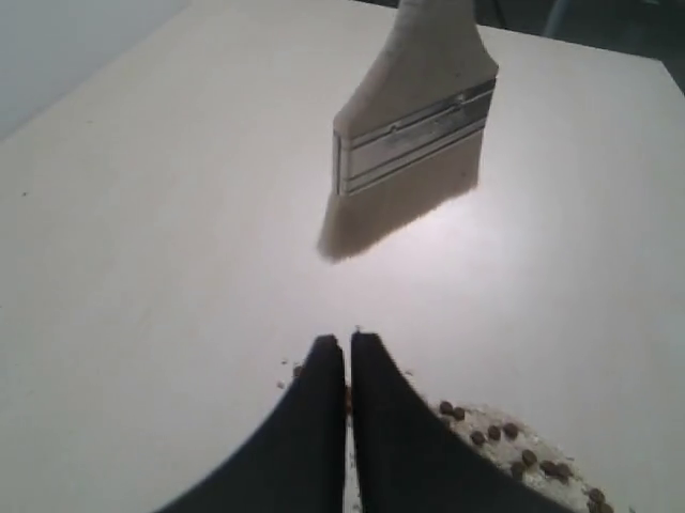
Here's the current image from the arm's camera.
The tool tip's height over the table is 177 mm.
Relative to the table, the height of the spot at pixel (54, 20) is 78 mm.
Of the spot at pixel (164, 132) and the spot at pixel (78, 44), the spot at pixel (164, 132) is lower.
